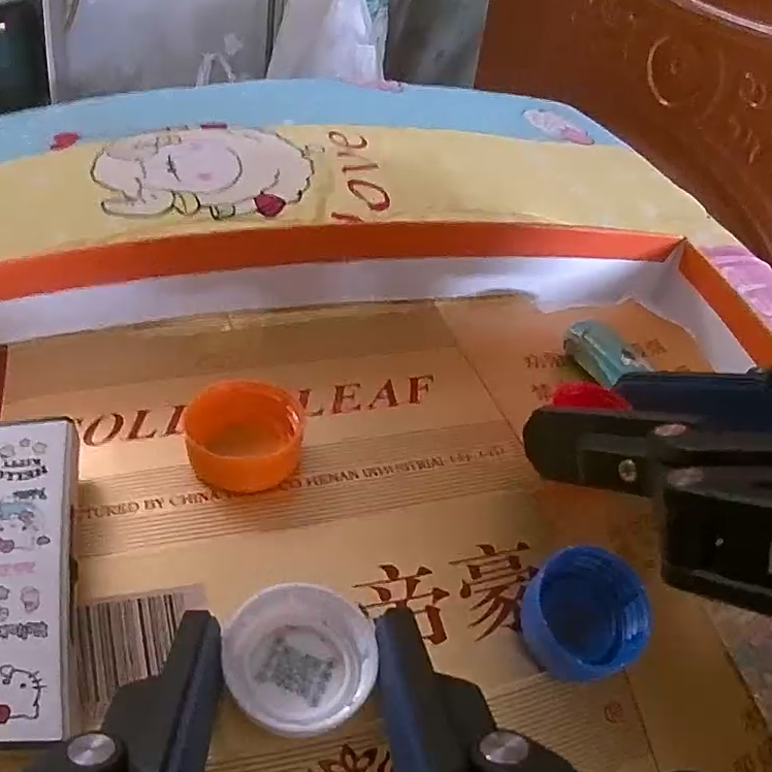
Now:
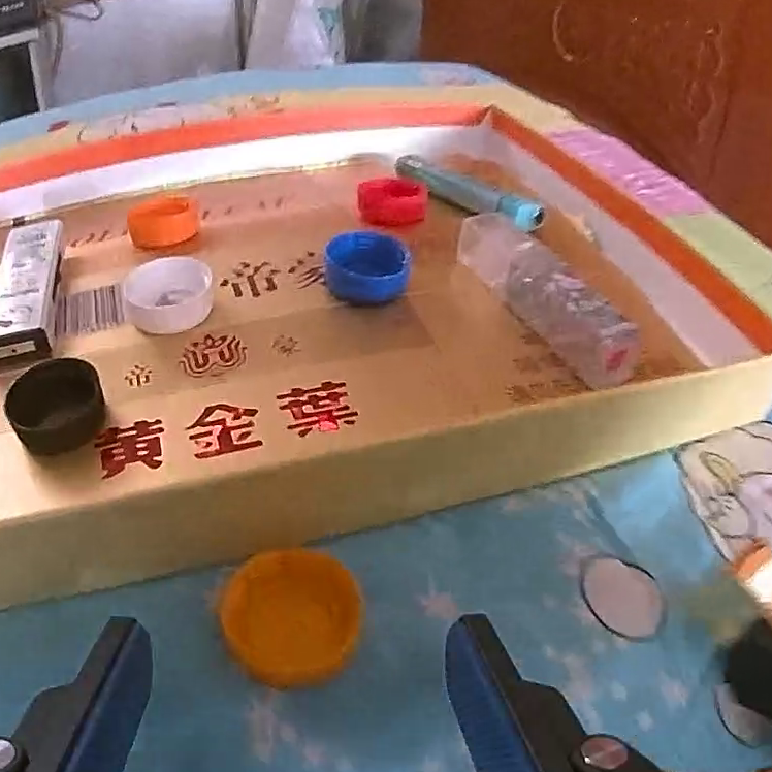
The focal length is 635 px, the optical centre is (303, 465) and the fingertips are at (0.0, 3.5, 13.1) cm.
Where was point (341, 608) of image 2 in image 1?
out of view
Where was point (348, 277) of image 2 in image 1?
[562, 652]
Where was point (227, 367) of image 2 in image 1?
out of view
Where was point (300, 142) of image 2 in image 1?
[427, 269]
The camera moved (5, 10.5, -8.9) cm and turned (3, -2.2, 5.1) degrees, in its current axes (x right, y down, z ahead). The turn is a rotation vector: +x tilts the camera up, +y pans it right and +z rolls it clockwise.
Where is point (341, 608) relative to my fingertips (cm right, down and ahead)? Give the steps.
In image 1: out of view, so can't triangulate
Depth by eye ≈ 13.5 cm
Right of the camera = (x - centre x) · depth / focal length = (341 - 303) · 13.5 / 635 = 0.8 cm
Down from the camera = (y - centre y) · depth / focal length = (608 - 465) · 13.5 / 635 = 3.0 cm
Offset = (right, down, depth) - fingertips = (0.8, 3.0, 13.5) - (0.0, 3.5, 13.1) = (0.8, -0.5, 0.4) cm
Between the fingers? maybe
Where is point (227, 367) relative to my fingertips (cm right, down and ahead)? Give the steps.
In image 1: out of view, so can't triangulate
Depth by eye ≈ 19.6 cm
Right of the camera = (x - centre x) · depth / focal length = (227 - 303) · 19.6 / 635 = -2.3 cm
Down from the camera = (y - centre y) · depth / focal length = (367 - 465) · 19.6 / 635 = -3.0 cm
Offset = (right, down, depth) - fingertips = (-2.3, -3.0, 19.6) - (0.0, 3.5, 13.1) = (-2.3, -6.5, 6.5) cm
Between the fingers? no
